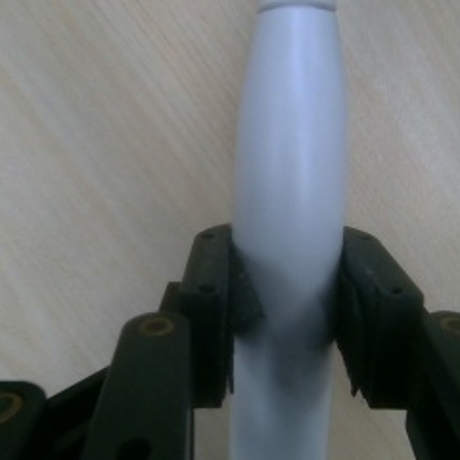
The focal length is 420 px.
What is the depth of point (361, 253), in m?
0.088
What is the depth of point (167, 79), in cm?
12.1
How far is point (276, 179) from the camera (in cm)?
8.6
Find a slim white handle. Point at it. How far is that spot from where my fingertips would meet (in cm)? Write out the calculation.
Where the fingertips would meet: at (275, 254), depth ≈ 11.2 cm
Slim white handle: at (290, 158), depth ≈ 8.5 cm
Forward = object depth − fingertip depth = 8.5 − 11.2 = -2.7 cm
Right of the fingertips ≈ 0.1 cm
Down from the fingertips ≈ -2.1 cm
Straight-line distance = √(forward² + right² + down²) = √((-2.7)² + 0.1² + (-2.1)²) = 3.4 cm
